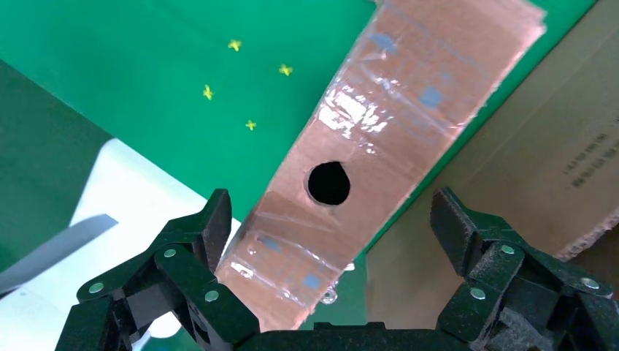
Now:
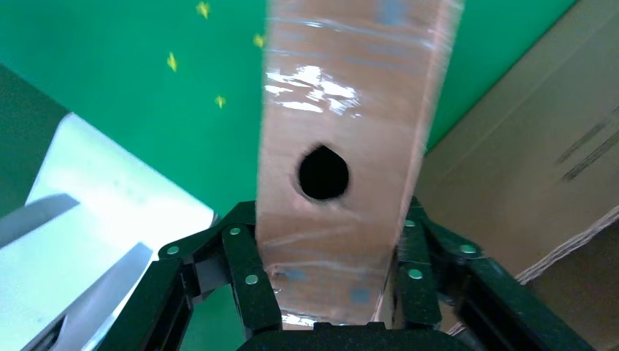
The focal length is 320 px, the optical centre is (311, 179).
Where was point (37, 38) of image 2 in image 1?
[89, 74]
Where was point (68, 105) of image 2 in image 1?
[112, 132]
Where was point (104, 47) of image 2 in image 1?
[147, 80]
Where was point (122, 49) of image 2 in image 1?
[163, 81]
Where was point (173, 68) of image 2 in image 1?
[208, 97]
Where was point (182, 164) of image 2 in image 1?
[213, 183]
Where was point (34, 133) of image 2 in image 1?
[80, 157]
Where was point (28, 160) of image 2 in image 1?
[72, 182]
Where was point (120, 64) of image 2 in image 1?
[160, 94]
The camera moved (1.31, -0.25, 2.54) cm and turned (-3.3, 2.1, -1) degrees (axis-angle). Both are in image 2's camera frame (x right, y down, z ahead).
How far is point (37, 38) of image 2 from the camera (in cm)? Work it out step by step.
Same point in image 1: (89, 74)
Lens distortion: small
Without the rotation = (89, 74) rotated by (3.3, -2.1, 1) degrees = (68, 46)
Disparity in x = 68 - 37 = 31 px
Pixels from centre = 68 - 311 = -243 px
Depth = (focal length * move right - pixels from centre * move ahead) / disparity = (320 * 1.31 - (-243) * 2.54) / 31 = (419.2 - (-617.22)) / 31 = 1036.42 / 31 = 33.4 cm
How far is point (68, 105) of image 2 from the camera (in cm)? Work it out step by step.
Same point in image 1: (112, 132)
Lens distortion: small
Without the rotation = (112, 132) rotated by (3.3, -2.1, 1) degrees = (94, 108)
Disparity in x = 94 - 68 = 26 px
Pixels from centre = 94 - 311 = -217 px
Depth = (focal length * move right - pixels from centre * move ahead) / disparity = (320 * 1.31 - (-217) * 2.54) / 26 = (419.2 - (-551.18)) / 26 = 970.38 / 26 = 37.3 cm
